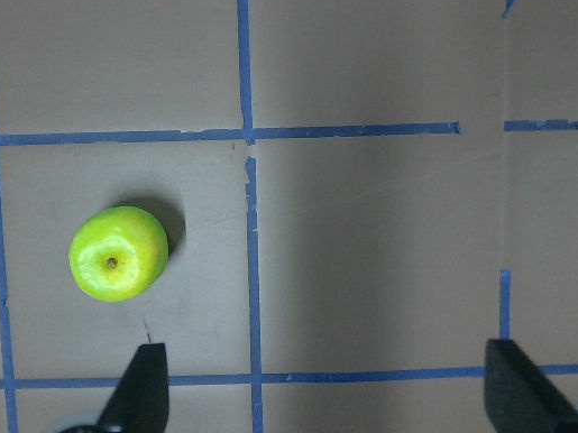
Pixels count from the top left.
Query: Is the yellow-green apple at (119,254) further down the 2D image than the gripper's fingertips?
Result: No.
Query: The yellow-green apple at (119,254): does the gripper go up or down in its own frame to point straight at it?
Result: You'd move down.
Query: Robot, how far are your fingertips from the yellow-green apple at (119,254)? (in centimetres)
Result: 30.6 centimetres, roughly.
